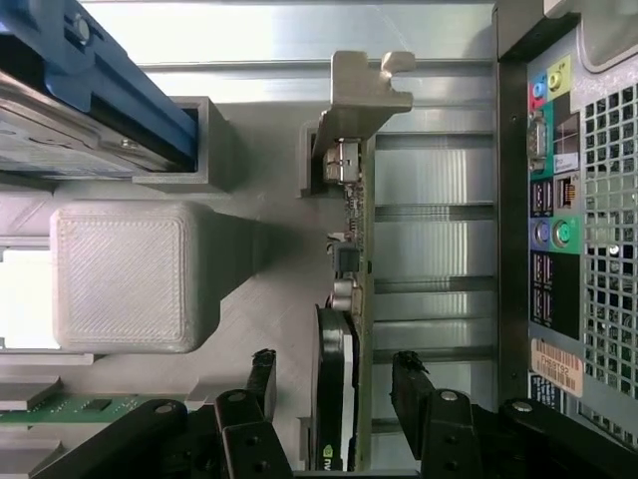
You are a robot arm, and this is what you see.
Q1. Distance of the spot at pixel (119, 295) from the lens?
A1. 2.7in.

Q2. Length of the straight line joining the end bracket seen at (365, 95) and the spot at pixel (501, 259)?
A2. 5.7in.

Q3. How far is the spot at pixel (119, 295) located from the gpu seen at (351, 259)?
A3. 3.2in.

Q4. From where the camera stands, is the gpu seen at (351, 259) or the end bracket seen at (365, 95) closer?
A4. The end bracket.

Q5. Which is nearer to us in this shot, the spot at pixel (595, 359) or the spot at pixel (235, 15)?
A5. The spot at pixel (595, 359).

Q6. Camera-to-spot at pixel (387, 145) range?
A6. 8.4in.

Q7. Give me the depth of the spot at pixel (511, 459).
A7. 3.4in.

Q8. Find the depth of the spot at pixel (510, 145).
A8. 7.7in.

